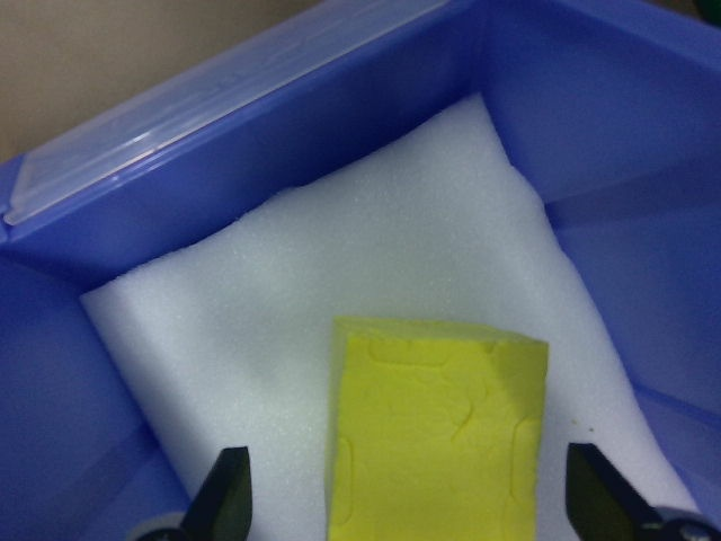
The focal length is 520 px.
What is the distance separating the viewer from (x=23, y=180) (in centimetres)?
16.3

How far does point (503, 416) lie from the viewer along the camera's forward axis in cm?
14.1

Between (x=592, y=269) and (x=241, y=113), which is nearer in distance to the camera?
(x=241, y=113)

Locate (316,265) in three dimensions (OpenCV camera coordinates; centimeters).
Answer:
(-1.9, -0.2, 19.9)

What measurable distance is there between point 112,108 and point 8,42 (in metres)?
0.056

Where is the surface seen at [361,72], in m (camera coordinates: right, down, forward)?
(-0.001, -0.064, 0.168)

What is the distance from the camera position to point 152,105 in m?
0.189

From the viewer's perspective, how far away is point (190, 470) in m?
0.192

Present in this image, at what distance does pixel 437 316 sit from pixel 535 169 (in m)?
0.066

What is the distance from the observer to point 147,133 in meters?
0.162

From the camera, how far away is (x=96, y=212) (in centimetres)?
16.3

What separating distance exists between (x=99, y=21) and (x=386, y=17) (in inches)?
5.30

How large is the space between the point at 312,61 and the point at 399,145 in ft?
0.172

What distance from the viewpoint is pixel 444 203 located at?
0.203 m

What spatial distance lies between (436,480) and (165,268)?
0.122m

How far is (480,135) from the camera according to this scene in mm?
203

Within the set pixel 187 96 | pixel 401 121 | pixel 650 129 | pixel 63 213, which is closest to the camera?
pixel 650 129

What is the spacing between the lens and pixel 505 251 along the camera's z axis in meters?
0.204

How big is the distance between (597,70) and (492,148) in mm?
65

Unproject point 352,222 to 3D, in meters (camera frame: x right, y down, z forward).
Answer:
(-0.005, -0.019, 0.201)

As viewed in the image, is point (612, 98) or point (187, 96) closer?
point (612, 98)

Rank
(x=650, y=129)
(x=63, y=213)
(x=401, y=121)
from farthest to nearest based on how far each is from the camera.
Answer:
1. (x=401, y=121)
2. (x=63, y=213)
3. (x=650, y=129)

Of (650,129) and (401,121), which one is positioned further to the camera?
(401,121)
